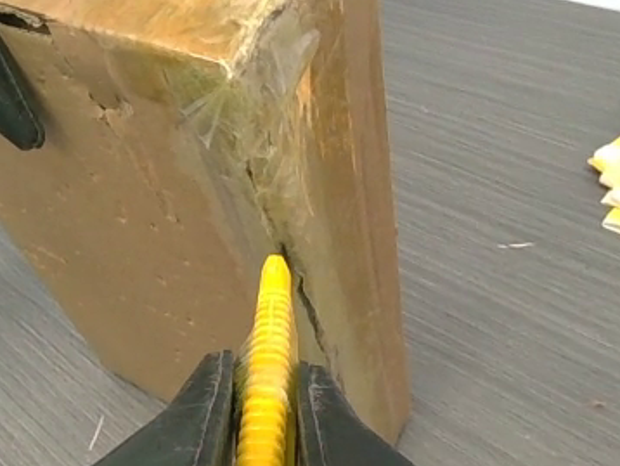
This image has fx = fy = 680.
### I'm wondering how far the spot at pixel column 425, row 274 is from the spot at pixel column 338, row 38. [cm] No need to be exact.
29 cm

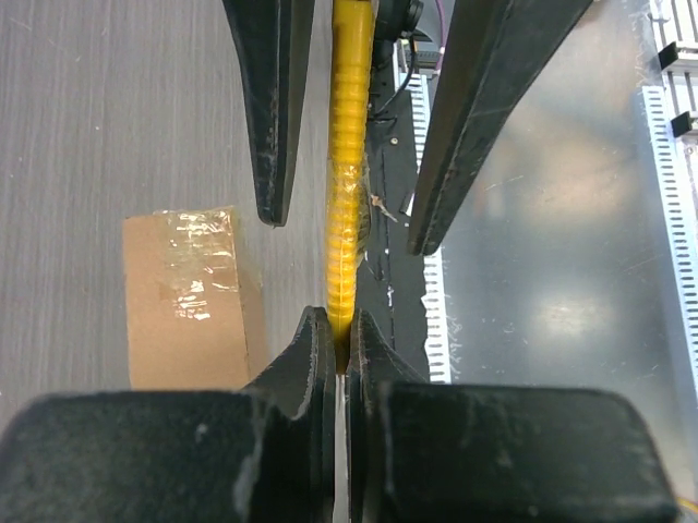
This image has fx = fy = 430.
### I'm wondering how far the spot at pixel column 197, row 101 is from the spot at pixel column 16, row 104. [cm] No need to be exact.
21 cm

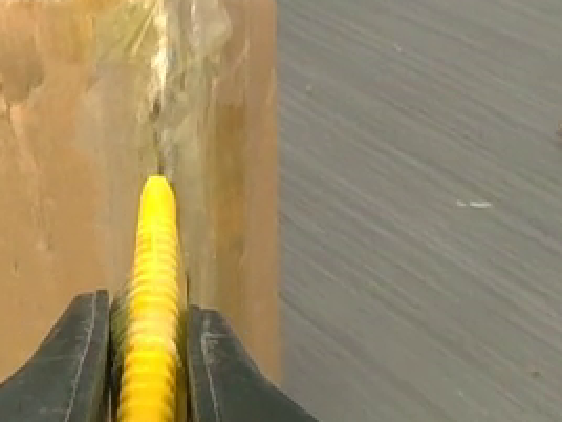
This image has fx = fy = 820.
### I'm wondering how far the spot at pixel column 474, row 395 is from the spot at pixel column 502, row 49. [cm] No need to be exact.
33 cm

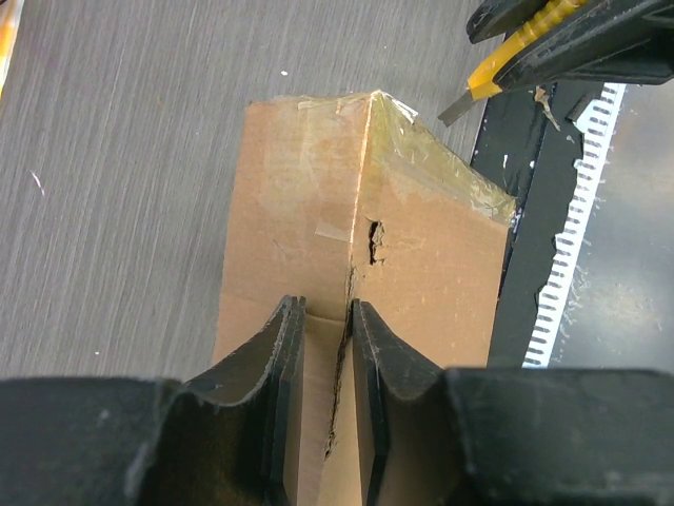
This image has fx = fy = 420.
### I'm wondering how far the spot at pixel column 428, row 77 is from the spot at pixel column 40, row 317. [cm] No need to be exact.
42 cm

